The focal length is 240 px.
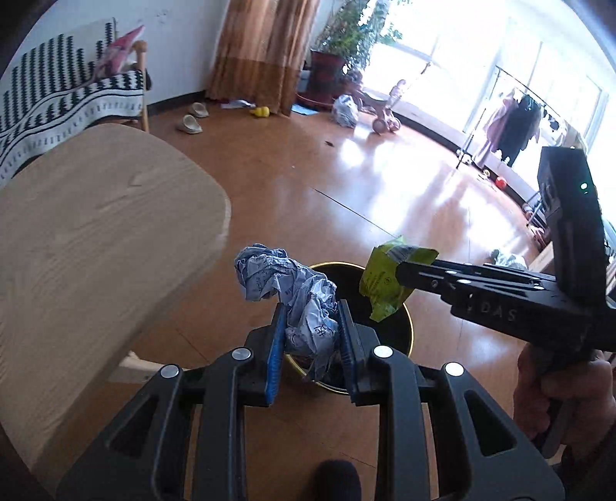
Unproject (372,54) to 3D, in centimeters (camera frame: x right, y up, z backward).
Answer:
(74.2, 225.5, -196.1)

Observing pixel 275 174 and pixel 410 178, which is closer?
pixel 275 174

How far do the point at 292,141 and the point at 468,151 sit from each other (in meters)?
2.330

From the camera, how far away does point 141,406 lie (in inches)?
1.80

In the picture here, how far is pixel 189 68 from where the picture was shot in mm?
1363

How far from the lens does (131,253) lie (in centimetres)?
15.5

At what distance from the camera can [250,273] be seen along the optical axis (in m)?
0.129

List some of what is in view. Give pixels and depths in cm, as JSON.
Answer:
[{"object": "black bin", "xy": [400, 328], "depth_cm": 40.9}, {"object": "green wrapper", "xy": [379, 283], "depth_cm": 20.0}, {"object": "crumpled paper", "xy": [293, 293], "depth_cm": 12.3}]

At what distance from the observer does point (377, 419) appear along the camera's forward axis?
47.1 cm

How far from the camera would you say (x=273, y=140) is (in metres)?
1.305

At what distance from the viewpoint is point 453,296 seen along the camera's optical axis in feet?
0.361

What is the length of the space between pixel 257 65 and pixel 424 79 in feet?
6.558

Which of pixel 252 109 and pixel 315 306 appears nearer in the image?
pixel 315 306

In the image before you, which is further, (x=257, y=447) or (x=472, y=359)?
(x=472, y=359)

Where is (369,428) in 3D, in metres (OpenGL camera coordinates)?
(0.151, -0.447, -0.454)

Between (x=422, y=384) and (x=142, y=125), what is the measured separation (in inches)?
53.48

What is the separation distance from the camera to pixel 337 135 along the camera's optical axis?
159.0cm

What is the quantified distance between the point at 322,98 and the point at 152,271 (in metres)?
2.330
